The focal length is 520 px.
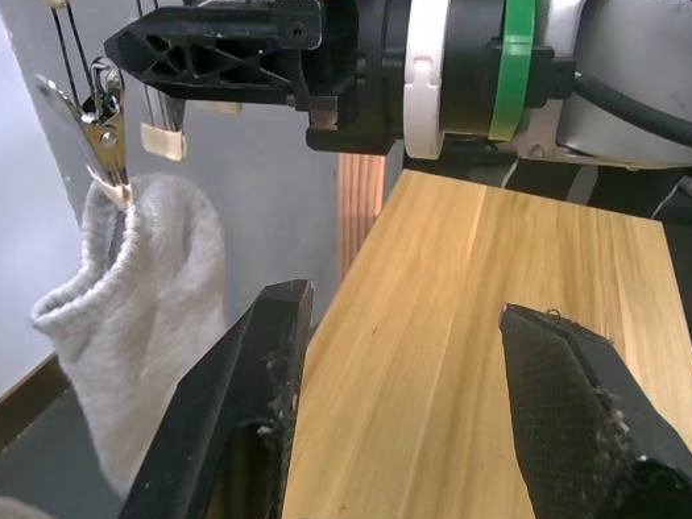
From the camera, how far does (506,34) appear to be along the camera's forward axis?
0.421ft

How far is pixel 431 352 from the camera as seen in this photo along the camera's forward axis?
15.09 inches

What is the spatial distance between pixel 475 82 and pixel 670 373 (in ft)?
1.024

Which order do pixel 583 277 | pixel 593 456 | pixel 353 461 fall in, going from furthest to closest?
pixel 583 277 → pixel 353 461 → pixel 593 456

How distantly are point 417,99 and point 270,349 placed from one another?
93 mm

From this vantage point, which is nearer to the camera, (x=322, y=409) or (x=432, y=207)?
(x=322, y=409)

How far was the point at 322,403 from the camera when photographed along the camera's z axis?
35.4 cm

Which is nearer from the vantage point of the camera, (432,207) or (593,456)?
(593,456)

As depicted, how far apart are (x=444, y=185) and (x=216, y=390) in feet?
1.744

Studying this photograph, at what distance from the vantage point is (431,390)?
35.6 cm

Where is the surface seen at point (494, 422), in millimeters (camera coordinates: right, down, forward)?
(98, 107, 331)

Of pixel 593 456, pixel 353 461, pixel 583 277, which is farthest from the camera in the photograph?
pixel 583 277

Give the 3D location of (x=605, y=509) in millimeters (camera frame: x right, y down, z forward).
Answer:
(32, 31, 61)

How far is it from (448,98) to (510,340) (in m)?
0.074

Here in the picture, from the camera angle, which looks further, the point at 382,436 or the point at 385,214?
the point at 385,214

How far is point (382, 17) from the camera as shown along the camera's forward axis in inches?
5.40

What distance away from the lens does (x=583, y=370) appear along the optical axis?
7.0cm

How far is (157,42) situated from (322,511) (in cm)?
25.8

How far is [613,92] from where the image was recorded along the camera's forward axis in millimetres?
129

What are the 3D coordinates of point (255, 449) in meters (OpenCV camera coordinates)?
(-0.011, 0.023, 0.061)

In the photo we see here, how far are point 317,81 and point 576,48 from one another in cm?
6.9

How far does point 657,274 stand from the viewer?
1.420 feet

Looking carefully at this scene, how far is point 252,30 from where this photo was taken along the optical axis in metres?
0.134
